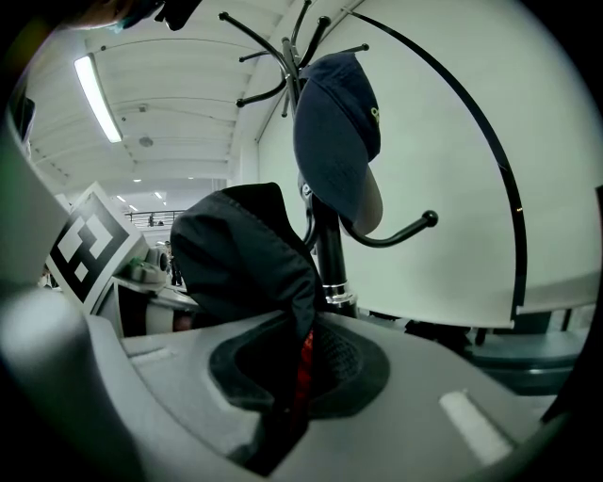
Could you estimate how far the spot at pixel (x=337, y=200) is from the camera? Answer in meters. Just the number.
0.1
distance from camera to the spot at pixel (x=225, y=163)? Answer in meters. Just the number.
2.4
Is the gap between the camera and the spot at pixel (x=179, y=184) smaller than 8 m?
Yes.
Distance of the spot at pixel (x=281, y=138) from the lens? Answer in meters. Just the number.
1.1
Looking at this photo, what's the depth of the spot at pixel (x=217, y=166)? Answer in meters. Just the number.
2.3
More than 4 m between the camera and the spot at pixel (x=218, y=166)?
No.
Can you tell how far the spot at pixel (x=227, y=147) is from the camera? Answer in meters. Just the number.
2.0
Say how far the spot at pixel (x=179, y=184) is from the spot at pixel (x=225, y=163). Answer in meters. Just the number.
3.0
